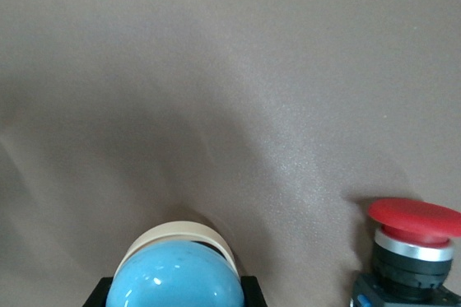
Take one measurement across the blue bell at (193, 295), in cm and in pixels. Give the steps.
Physical size ≈ 5.4 cm
Edge pixels: (108, 295), (243, 295)
Apparent size = 243 - 108 = 135 px
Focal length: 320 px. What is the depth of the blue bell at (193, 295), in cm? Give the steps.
Depth = focal length × physical size / apparent size = 320 × 5.4 / 135 = 12.8 cm
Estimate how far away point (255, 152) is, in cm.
15.4
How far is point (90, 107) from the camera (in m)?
0.155
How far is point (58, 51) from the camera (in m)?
0.152
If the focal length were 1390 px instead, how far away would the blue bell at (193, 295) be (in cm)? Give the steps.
Depth = focal length × physical size / apparent size = 1390 × 5.4 / 135 = 55.6 cm
